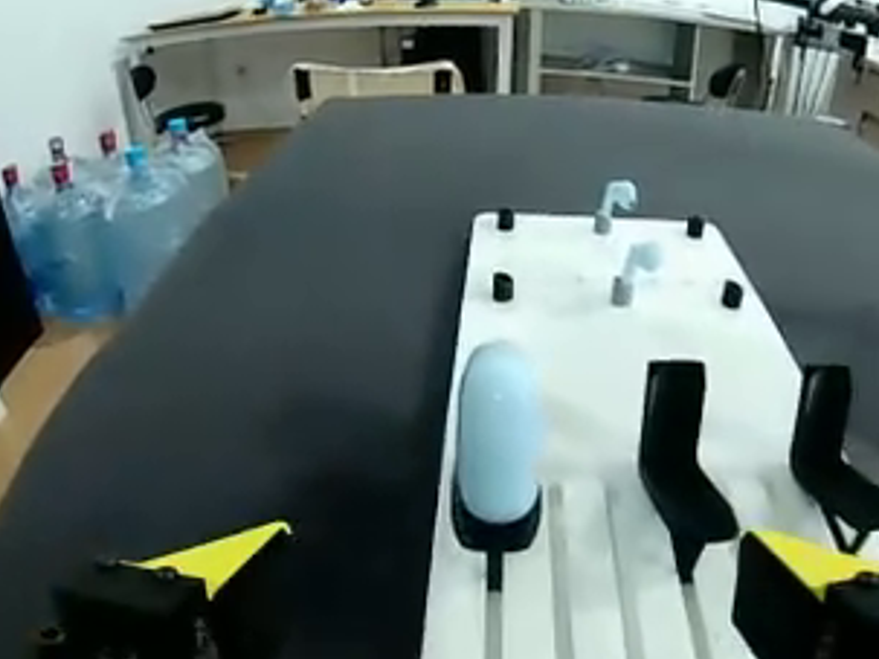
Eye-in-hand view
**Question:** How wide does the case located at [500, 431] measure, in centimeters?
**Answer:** 2.3 centimeters

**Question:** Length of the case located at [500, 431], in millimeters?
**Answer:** 51 millimeters

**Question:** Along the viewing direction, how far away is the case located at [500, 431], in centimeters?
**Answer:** 16.3 centimeters

